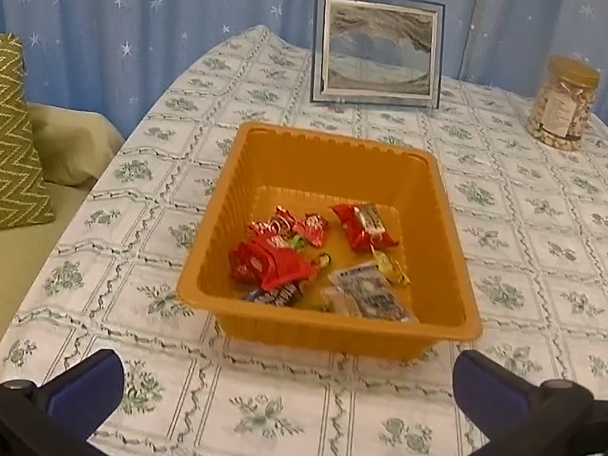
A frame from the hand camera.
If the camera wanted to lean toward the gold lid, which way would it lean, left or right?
right
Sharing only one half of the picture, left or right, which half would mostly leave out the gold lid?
left
